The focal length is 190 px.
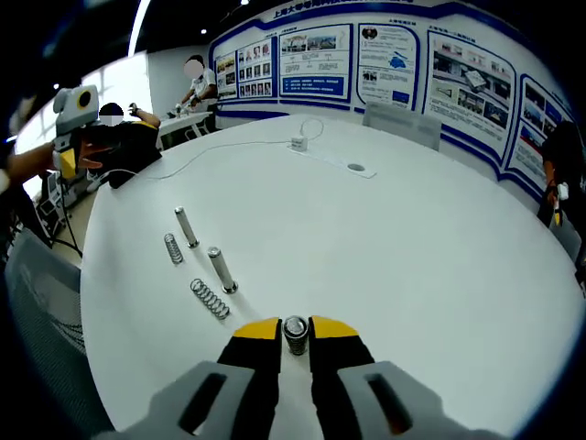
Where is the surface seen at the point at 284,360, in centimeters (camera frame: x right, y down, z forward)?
(-1.0, 11.0, 13.1)

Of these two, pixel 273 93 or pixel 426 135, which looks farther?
pixel 273 93

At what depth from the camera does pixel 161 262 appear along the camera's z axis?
0.205m

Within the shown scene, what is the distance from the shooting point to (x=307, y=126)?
0.763 m

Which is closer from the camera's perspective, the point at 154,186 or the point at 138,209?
the point at 138,209

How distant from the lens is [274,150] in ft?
1.642

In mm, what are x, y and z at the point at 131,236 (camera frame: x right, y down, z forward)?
(-283, 16, 241)

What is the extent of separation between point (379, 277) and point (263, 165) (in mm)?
343

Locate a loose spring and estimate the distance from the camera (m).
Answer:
(169, 247), 0.217 m

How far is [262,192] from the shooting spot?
327 millimetres

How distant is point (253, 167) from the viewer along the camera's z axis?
414 millimetres

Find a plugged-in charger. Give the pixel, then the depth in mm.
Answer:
(298,144), 470 mm

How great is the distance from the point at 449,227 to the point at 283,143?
0.496 m

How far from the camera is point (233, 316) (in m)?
0.161

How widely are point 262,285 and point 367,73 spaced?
2.281 m

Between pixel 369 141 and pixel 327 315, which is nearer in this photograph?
pixel 327 315

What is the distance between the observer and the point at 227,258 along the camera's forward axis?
21.5cm

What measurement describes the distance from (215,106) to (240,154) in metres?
2.395

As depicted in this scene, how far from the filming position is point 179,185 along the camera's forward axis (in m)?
0.363
